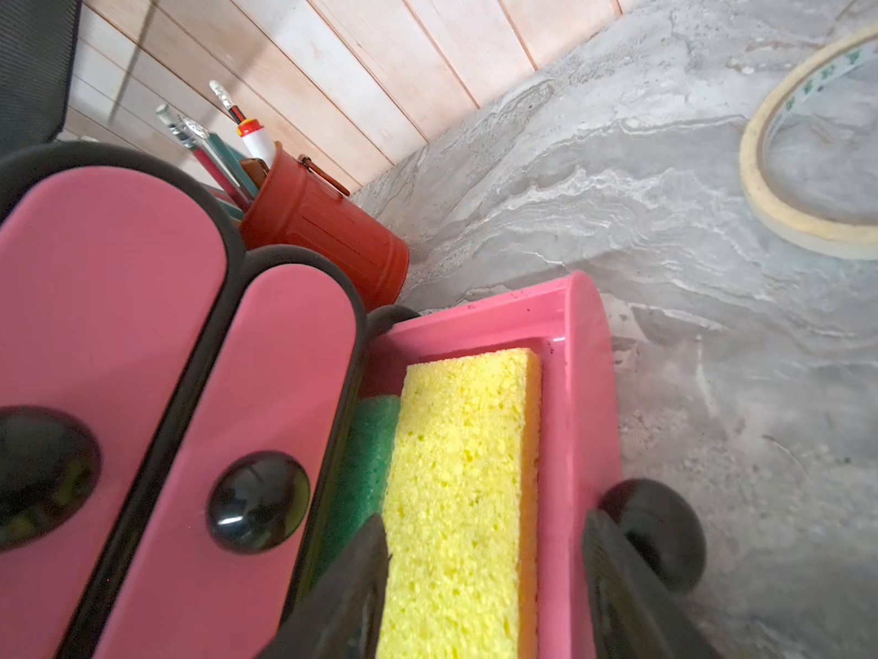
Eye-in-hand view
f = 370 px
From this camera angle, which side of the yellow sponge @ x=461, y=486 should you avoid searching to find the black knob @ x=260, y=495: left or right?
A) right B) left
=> A) right
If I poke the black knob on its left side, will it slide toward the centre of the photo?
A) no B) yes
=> B) yes
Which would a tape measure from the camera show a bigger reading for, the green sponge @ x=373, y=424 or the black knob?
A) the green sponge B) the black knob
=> A) the green sponge
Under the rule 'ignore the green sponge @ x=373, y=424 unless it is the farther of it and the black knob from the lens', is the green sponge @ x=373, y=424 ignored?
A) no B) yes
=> A) no
